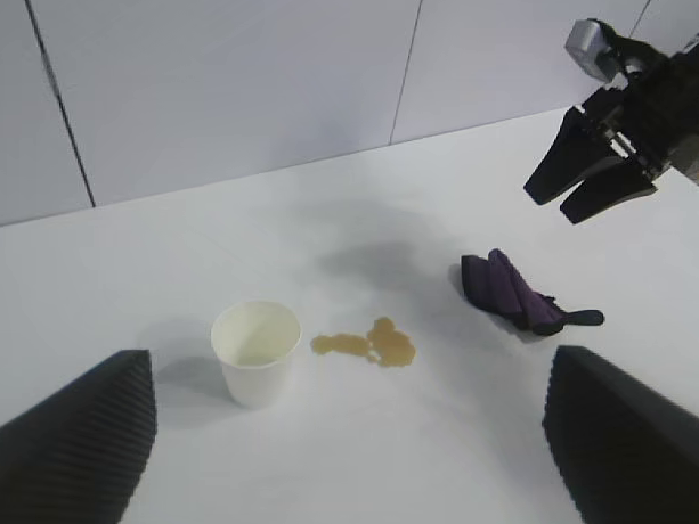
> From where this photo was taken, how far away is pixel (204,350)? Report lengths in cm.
56.0
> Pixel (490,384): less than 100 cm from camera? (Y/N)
Y
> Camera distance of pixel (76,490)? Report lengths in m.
0.094
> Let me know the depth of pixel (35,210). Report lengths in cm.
65.3
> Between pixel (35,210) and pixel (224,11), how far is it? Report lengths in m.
0.298
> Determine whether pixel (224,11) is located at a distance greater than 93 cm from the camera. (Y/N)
N
